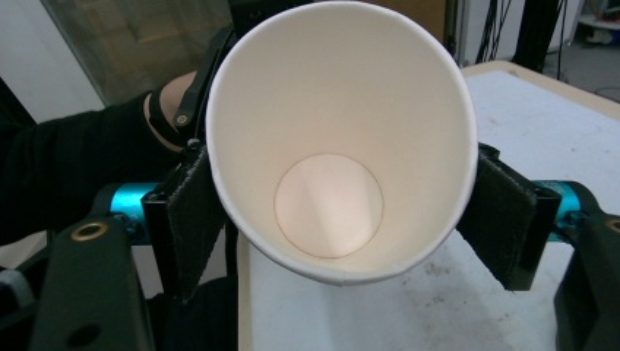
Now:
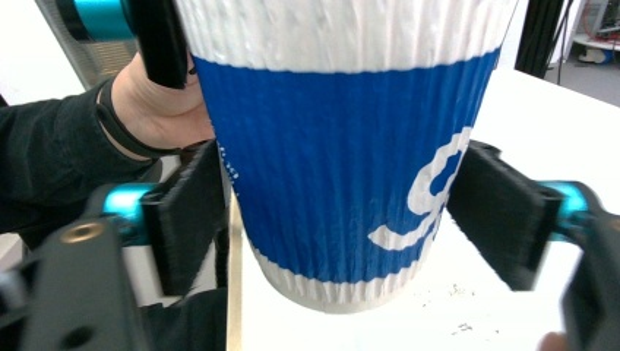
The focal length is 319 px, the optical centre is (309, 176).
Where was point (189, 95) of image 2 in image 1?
hidden
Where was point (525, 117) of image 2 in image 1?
[510, 111]
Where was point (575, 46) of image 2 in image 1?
[581, 27]
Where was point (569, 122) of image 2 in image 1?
[551, 114]
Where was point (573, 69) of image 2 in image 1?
[580, 51]
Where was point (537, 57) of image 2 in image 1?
[537, 44]
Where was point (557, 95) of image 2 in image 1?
[543, 88]
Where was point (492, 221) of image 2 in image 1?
on the gripper
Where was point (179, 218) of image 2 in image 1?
on the gripper
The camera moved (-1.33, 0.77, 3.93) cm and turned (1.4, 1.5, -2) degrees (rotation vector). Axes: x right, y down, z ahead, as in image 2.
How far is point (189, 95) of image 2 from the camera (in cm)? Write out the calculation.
In image 1: hidden, so can't triangulate
Estimated depth ~ 16.5 cm
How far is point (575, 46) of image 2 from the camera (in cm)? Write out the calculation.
In image 1: (581, 27)
Lens distortion: small
Corrected for the turn = (581, 27) rotated by (-1.4, -1.5, 2) degrees = (569, 49)
Disparity in x = 569 - 575 = -6 px, too small to triangulate
Estimated depth ~ 234.3 cm
